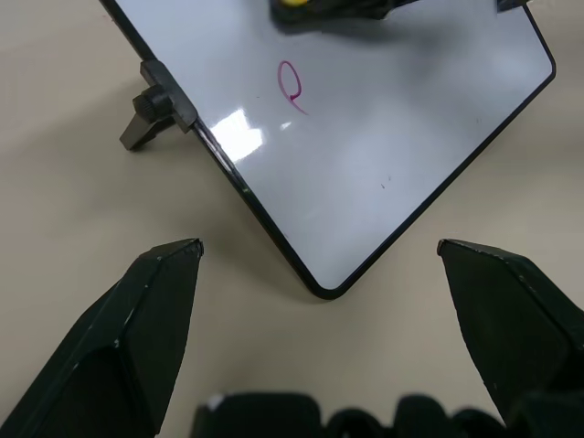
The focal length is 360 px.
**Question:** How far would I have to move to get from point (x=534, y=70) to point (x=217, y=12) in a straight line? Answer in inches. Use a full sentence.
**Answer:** The estimated distance from point (x=217, y=12) to point (x=534, y=70) is 9.1 in.

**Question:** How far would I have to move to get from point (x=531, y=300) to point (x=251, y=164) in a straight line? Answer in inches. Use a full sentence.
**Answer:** The estimated distance from point (x=251, y=164) to point (x=531, y=300) is 4.4 in.

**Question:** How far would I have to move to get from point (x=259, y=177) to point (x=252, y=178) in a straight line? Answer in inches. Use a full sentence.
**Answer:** The estimated distance from point (x=252, y=178) to point (x=259, y=177) is 0.1 in.

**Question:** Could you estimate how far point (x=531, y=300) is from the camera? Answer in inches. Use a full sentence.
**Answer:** Measured from the camera, point (x=531, y=300) is 2.6 in away.

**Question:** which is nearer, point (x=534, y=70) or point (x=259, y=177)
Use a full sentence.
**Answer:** Of point (x=534, y=70) and point (x=259, y=177), the shallower in depth is point (x=259, y=177).

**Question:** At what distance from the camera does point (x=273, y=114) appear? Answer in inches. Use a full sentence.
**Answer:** Looking through the camera, point (x=273, y=114) is about 6.3 in away.

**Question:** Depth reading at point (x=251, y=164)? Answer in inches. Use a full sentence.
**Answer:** The distance between the camera and point (x=251, y=164) comes out to 6.0 in.

